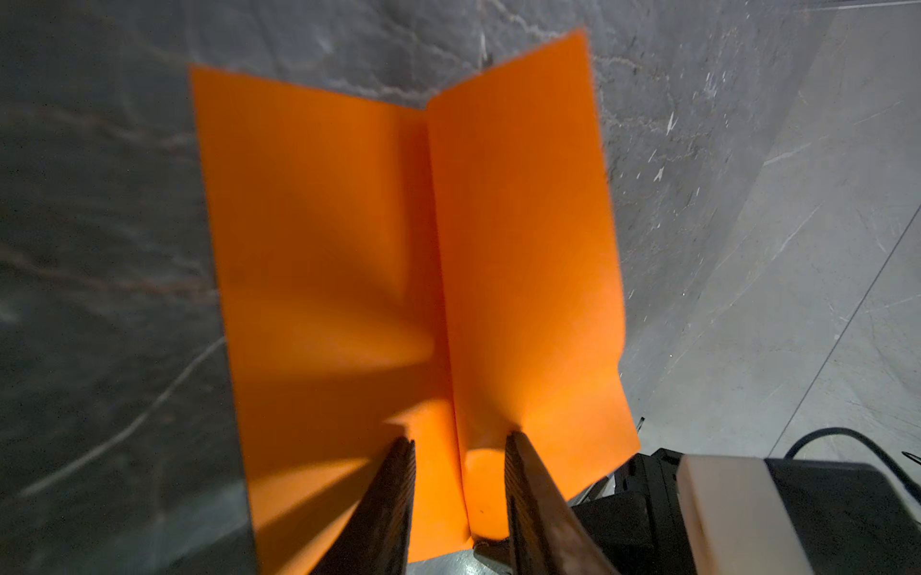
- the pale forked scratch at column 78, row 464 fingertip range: 76 millimetres
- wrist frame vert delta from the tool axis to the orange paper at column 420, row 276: up 54 millimetres
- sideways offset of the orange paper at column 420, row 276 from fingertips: left 8 millimetres
